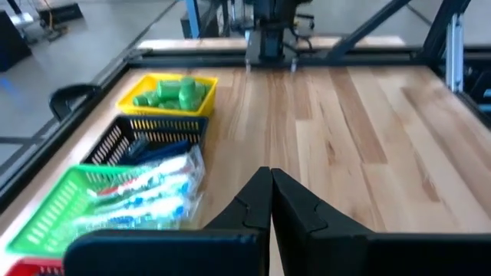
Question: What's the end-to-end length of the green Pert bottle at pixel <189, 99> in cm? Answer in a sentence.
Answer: At full length, the green Pert bottle at pixel <189, 99> measures close to 5 centimetres.

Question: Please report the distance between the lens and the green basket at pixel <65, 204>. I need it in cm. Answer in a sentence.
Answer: The camera is separated from the green basket at pixel <65, 204> by 30 centimetres.

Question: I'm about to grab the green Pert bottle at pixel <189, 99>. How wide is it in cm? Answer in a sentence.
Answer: The green Pert bottle at pixel <189, 99> has a width of 3 centimetres.

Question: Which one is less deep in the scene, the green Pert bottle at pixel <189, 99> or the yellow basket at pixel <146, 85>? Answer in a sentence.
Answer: The green Pert bottle at pixel <189, 99> and the yellow basket at pixel <146, 85> differ in depth, and the closer of them is the green Pert bottle.

